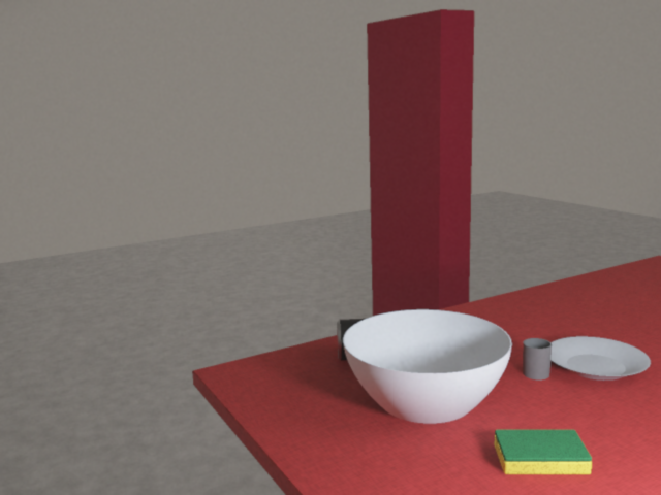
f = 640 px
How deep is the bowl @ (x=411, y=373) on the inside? ~10 centimetres
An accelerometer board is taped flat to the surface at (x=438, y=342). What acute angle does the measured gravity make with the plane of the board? ~28°
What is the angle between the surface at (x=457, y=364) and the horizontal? ~54°
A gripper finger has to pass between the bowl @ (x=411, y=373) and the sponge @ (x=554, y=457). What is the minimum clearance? ~5 centimetres
